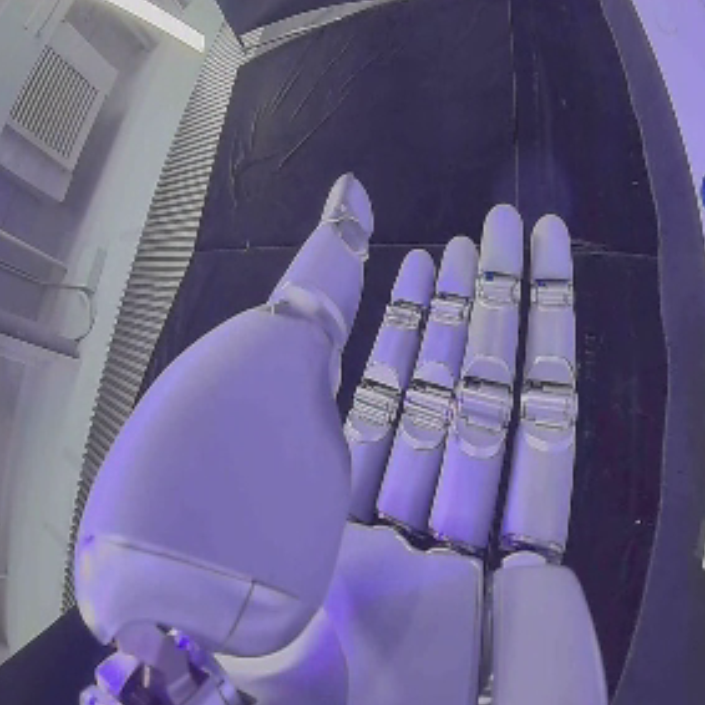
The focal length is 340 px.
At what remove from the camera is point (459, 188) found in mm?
726

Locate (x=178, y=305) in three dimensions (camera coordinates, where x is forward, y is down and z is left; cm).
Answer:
(111.9, -13.5, 63.4)

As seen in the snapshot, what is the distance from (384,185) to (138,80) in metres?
2.01

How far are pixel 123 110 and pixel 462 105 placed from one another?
2.07m

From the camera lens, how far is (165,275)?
1194 millimetres

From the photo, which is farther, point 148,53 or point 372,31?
point 148,53

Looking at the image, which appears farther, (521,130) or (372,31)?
(372,31)

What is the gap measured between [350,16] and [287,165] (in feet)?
1.81

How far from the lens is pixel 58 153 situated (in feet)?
4.38

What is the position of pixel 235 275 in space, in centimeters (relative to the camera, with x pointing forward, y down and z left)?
(100.4, -19.4, 36.6)

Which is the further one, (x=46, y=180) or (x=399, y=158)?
(x=46, y=180)

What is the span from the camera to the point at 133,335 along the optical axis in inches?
48.60

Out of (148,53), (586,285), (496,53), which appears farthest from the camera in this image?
(148,53)

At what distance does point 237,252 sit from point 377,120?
21.17 inches

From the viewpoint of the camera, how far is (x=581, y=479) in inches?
21.02

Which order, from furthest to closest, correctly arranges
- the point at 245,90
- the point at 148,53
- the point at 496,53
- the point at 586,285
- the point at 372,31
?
the point at 148,53 → the point at 245,90 → the point at 372,31 → the point at 496,53 → the point at 586,285

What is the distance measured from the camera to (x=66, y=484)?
127.5 centimetres

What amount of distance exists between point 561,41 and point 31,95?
2400 mm

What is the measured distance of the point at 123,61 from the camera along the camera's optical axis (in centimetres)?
151.6

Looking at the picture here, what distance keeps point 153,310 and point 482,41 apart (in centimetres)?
137.3

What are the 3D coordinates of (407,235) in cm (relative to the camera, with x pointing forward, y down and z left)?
(76.8, -21.7, -13.0)

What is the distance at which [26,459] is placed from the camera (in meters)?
1.39

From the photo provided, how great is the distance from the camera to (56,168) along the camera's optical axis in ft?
4.43
